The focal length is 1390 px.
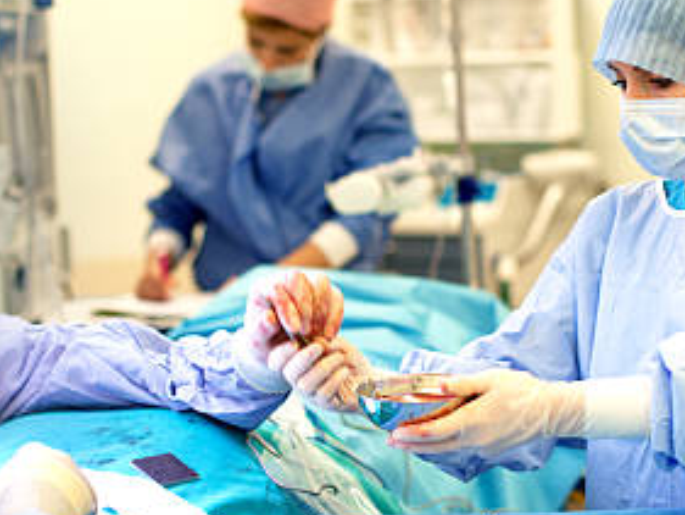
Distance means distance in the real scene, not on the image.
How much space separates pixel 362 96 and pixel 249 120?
11.9 inches

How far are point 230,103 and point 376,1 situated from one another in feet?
3.60

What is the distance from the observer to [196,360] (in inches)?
83.7

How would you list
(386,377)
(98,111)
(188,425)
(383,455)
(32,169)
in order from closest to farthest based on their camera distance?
(386,377), (188,425), (383,455), (32,169), (98,111)

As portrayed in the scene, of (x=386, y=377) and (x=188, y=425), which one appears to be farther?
(x=188, y=425)

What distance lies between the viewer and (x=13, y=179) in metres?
3.21

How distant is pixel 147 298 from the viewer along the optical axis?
11.5ft

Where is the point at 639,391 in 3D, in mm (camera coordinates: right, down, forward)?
(353, 159, 1640)

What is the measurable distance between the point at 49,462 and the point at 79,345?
0.74 meters

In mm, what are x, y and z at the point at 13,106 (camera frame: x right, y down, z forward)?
(-779, -358, 3296)

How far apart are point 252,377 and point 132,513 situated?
1.16 feet

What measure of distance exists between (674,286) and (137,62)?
327cm

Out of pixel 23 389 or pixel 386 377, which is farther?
pixel 23 389

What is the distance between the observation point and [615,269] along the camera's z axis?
1882mm

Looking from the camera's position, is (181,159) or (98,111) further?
(98,111)

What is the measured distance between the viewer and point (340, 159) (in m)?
3.61

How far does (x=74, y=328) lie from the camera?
2195mm

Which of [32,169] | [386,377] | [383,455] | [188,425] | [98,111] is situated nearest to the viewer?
[386,377]

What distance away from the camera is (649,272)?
6.05ft

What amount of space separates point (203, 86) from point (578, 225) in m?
1.88

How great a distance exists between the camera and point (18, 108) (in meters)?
3.29

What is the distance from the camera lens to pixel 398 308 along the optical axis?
9.93ft

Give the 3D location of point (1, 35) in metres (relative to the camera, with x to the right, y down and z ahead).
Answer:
(-0.76, -0.49, 3.11)
